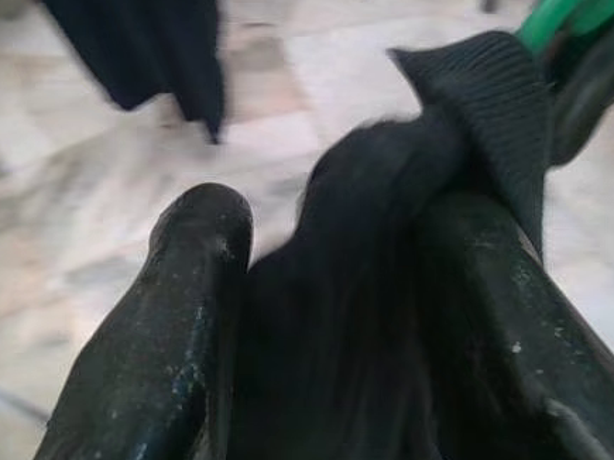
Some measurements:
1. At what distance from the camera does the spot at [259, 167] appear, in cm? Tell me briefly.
Looking through the camera, the spot at [259, 167] is about 106.4 cm away.
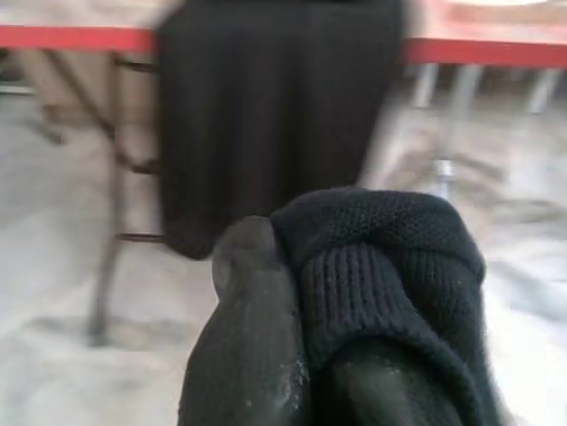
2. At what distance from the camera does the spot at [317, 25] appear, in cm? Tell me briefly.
Looking through the camera, the spot at [317, 25] is about 27.9 cm away.
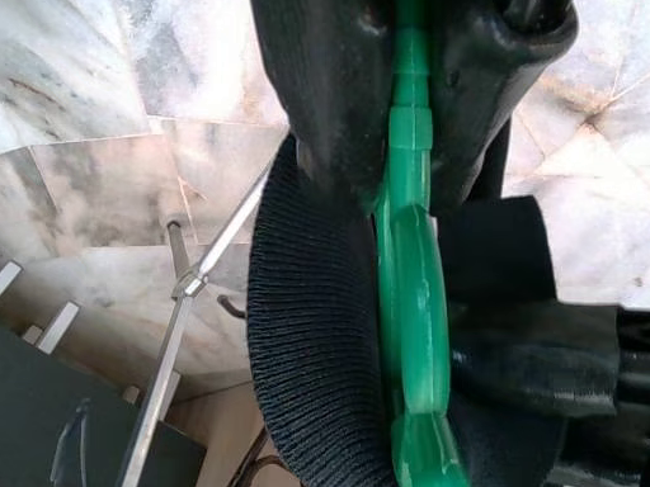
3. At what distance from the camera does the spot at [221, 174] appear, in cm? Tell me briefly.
Looking through the camera, the spot at [221, 174] is about 107.7 cm away.
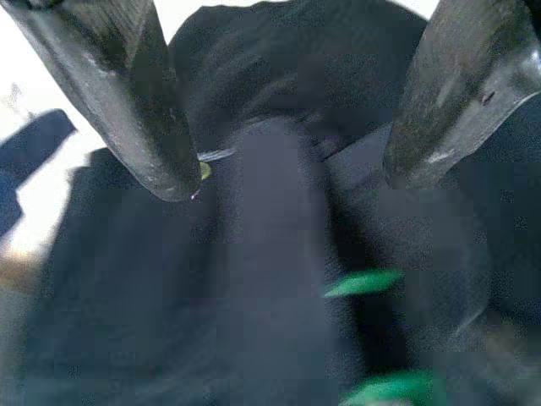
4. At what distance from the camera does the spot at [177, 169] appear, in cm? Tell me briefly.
Looking through the camera, the spot at [177, 169] is about 8.5 cm away.
